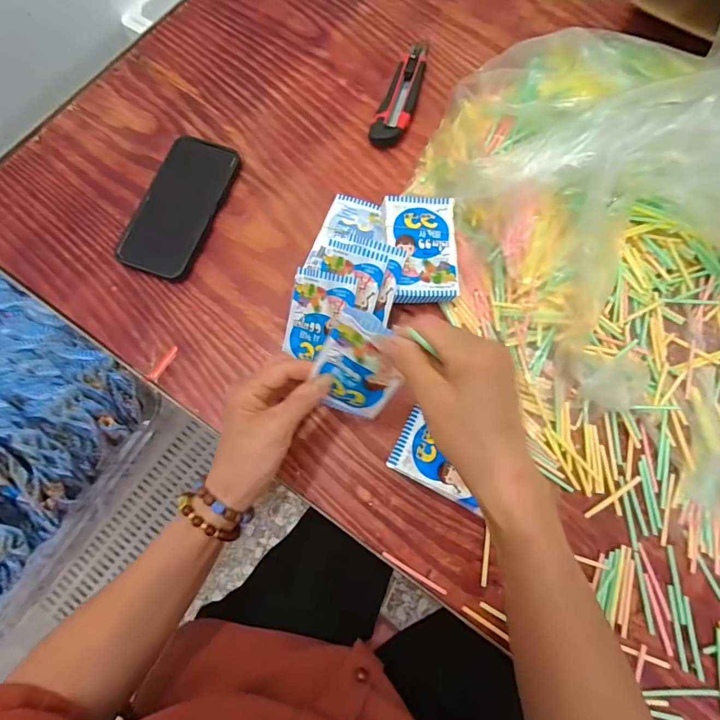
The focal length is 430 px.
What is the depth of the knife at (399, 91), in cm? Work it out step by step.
Opposite edges: (426, 44), (377, 148)
Real size parallel to the image plane: about 13.6 cm
Size in the image = sqrt((426 - 377)^2 + (148 - 44)^2) = 115 px
Depth = focal length * real size / size in the image = 430 * 13.6 / 115 = 50.9 cm
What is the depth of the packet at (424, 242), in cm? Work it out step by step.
Opposite edges: (419, 196), (419, 303)
Real size parallel to the image plane: about 10.6 cm
Size in the image = 303 - 196 = 107 px
Depth = focal length * real size / size in the image = 430 * 10.6 / 107 = 42.6 cm
